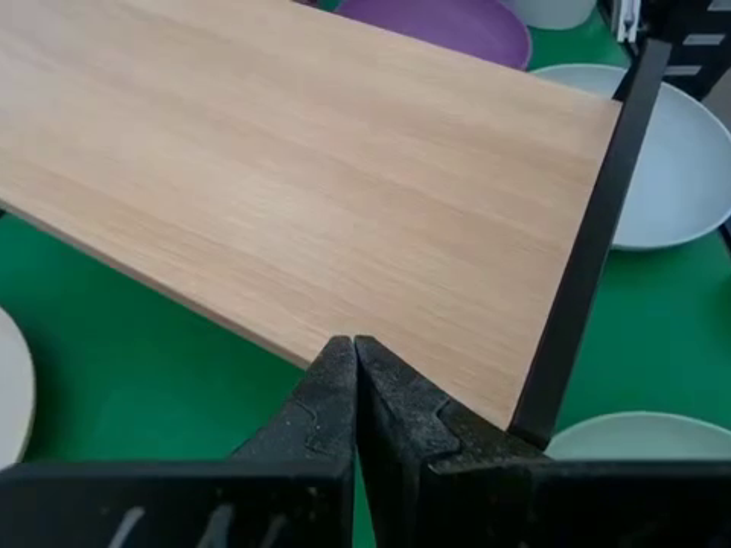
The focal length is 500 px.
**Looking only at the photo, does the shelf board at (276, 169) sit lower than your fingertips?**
No.

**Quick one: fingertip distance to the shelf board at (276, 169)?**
I'd put it at 136mm.

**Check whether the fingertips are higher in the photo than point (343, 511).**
Yes.

